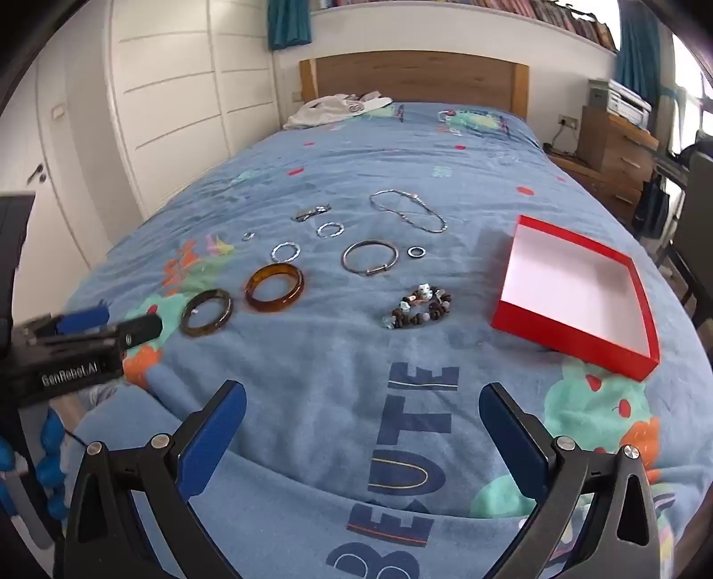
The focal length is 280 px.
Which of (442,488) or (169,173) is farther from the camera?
(169,173)

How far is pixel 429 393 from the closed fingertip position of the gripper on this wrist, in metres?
0.108

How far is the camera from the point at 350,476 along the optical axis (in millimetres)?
181

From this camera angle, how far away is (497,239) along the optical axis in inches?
14.05

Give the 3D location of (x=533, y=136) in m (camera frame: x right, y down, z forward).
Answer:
(0.928, -0.910, 1.077)

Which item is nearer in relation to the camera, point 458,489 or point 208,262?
point 458,489

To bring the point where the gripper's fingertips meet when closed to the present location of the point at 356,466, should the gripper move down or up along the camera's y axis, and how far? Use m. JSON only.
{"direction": "down", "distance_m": 0.089}

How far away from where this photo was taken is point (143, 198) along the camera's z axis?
877mm

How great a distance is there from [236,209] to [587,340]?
1.961 feet

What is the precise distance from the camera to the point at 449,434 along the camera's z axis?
190 millimetres

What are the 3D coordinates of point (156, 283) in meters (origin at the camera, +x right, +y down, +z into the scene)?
(-0.346, -0.034, 0.365)

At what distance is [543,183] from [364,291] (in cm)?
62.9

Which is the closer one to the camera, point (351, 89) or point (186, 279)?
point (186, 279)

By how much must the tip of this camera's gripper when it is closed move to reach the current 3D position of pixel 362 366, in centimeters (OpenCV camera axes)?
(-0.1, 1.8, 10.9)

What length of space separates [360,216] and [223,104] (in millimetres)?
1530

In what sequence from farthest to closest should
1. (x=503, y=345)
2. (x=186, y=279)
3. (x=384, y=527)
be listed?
(x=186, y=279) → (x=503, y=345) → (x=384, y=527)

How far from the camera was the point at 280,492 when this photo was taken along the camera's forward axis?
0.554ft

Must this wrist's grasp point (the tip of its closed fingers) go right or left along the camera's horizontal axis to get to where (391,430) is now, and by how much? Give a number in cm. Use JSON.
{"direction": "right", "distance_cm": 2.2}

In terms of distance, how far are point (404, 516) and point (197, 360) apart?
9.70 inches

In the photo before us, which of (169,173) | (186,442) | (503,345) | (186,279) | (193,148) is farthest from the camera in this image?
(193,148)

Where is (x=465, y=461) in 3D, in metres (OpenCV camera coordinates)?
(0.078, 0.121, 0.175)

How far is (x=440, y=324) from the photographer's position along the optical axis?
262mm

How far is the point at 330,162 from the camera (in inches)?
25.58

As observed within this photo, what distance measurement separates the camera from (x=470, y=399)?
205 millimetres

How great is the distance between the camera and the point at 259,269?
351 millimetres

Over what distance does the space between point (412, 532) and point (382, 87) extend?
2051mm

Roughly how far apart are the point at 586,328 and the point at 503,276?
4.88 inches
